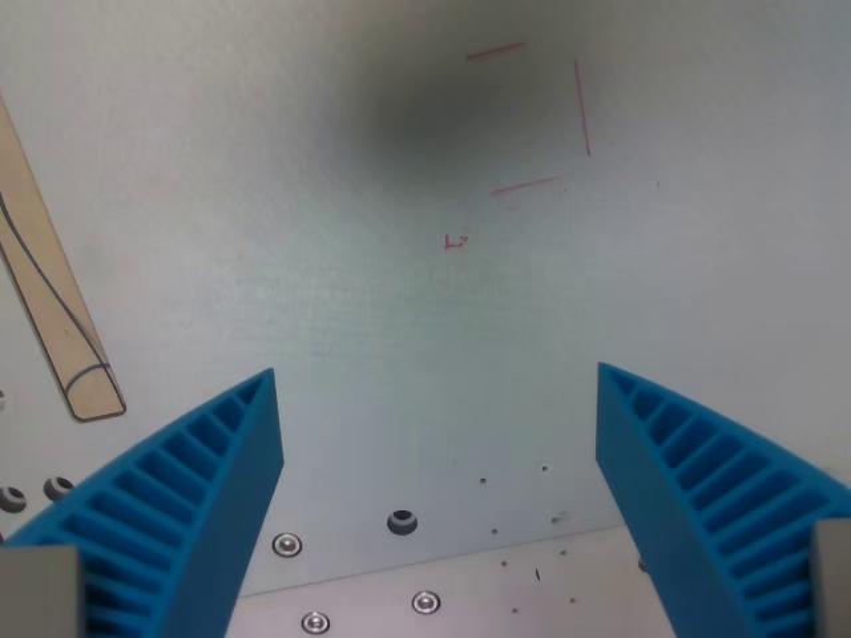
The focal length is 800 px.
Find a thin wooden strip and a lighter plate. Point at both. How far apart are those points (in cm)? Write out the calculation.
Thin wooden strip: pixel (47, 286), depth ≈ 46.4 cm
Lighter plate: pixel (439, 593), depth ≈ 58.0 cm
Difference across the image ≈ 31.2 cm
Depth difference = 58.0 − 46.4 = 11.6 cm
Distance = √(difference across the image² + depth difference²) = √(31.2² + 11.6²) = 33.3 cm
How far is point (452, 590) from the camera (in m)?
0.58
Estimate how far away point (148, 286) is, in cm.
46.5
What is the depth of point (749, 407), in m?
0.51
